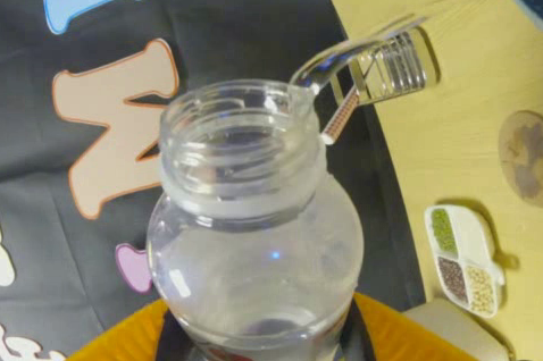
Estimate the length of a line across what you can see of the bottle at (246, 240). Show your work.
Real span: about 6.1 cm
Endpoints: (147, 229), (362, 253)
Span in the image = sqrt((362 - 147)^2 + (253 - 229)^2) = 216 px
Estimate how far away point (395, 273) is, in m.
0.694
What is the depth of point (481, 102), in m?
0.304
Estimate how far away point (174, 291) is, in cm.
9.5
